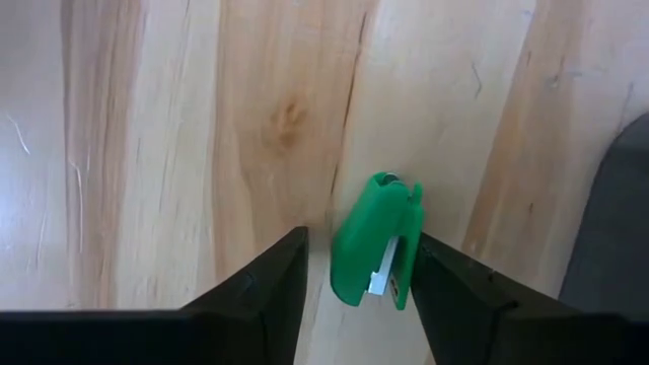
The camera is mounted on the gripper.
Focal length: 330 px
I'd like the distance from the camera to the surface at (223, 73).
10.0 centimetres
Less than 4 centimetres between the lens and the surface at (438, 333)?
no
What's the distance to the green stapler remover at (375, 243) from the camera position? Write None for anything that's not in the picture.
10.0 centimetres
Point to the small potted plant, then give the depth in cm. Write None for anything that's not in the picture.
None
